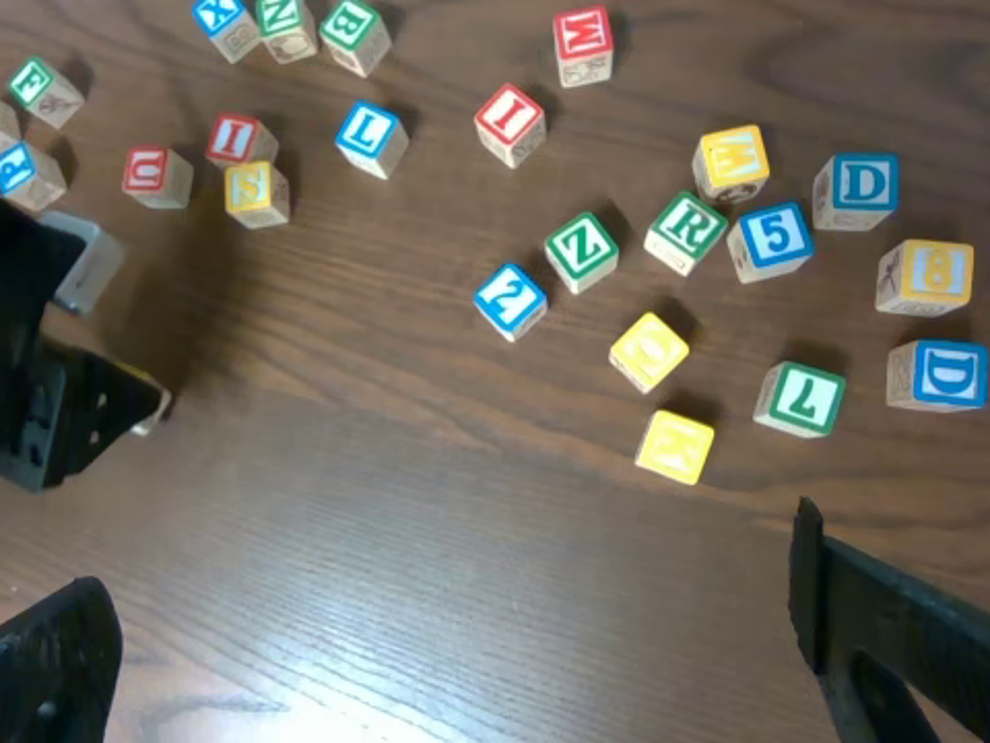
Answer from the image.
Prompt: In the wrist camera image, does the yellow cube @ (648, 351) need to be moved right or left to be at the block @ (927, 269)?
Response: Right

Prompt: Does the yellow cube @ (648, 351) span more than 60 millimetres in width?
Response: No

